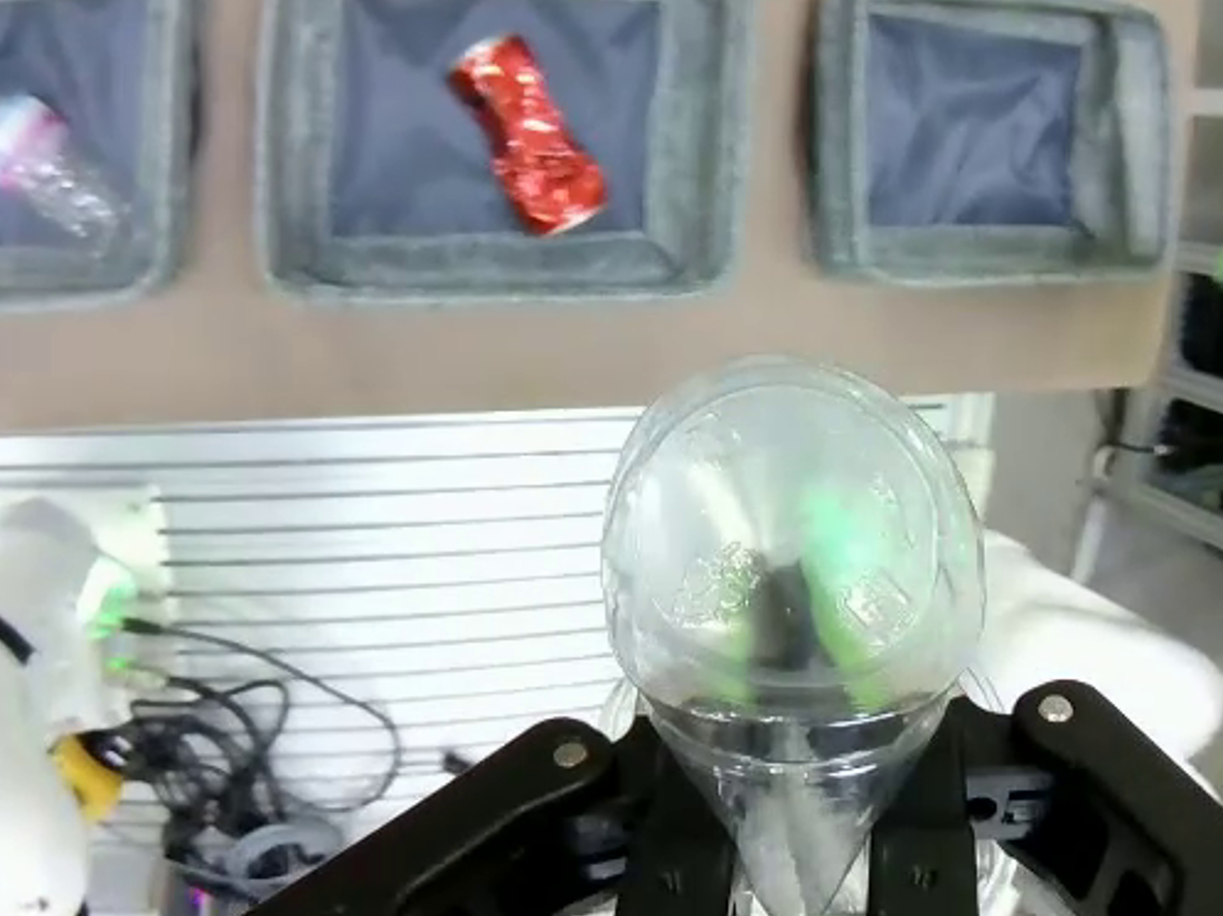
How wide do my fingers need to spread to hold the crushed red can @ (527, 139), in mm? 46 mm
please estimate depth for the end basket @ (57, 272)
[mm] 456 mm
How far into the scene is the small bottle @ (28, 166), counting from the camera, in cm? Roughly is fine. 40 cm
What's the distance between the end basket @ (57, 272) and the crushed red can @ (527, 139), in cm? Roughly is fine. 33 cm
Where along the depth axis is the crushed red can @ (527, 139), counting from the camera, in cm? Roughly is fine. 51 cm
